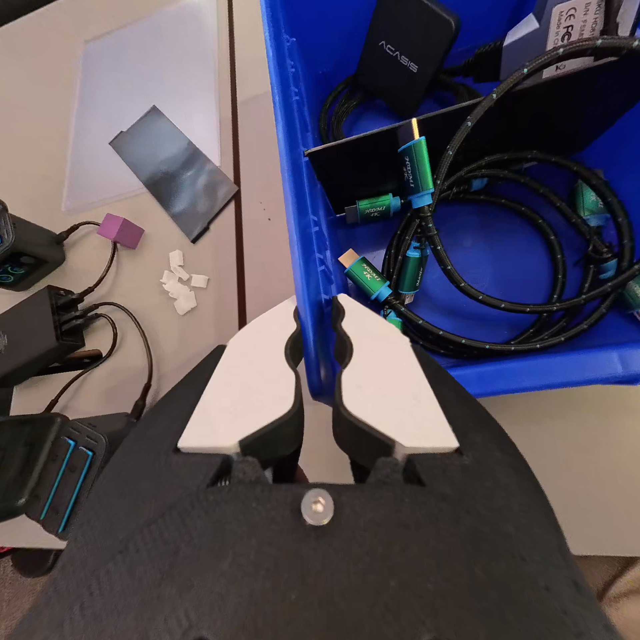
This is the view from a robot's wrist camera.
In camera coordinates, point column 148, row 174 has a depth of 31 centimetres.
The Euclidean distance from point column 631, row 361 to point column 323, row 476 measures 18 centimetres.
In this image, the depth of point column 551, row 91 is roughly 14 centimetres.
The distance from the camera to point column 603, row 91 is 14 centimetres.
Of point column 312, row 412 and point column 631, row 361, the one in front from the camera's view is point column 631, row 361.
The camera sees point column 87, row 429 at a depth of 20 centimetres.
Point column 323, row 476 appears at a camera distance of 19 centimetres.
The estimated distance from point column 312, row 412 to point column 551, row 91 is 23 centimetres.
